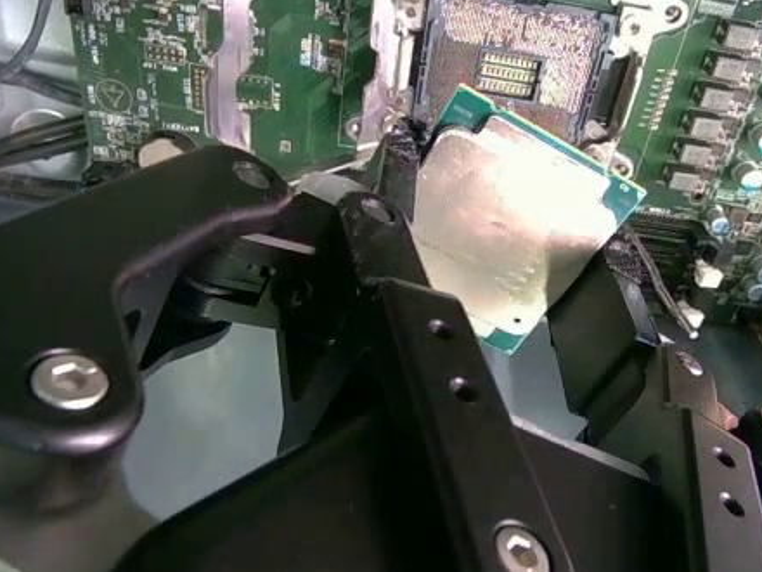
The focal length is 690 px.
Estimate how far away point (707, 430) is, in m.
0.097
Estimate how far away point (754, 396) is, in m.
0.256
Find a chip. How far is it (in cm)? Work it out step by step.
Location: (515, 231)
Endpoints: (417, 174), (579, 271)
Size in the image = sqrt((579 - 417)**2 + (271 - 174)**2) = 189 px
Actual size ~ 4.1 cm
Distance from the camera = focal length * actual size / size in the image = 690 * 4.1 / 189 = 15.0 cm
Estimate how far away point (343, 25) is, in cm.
21.9
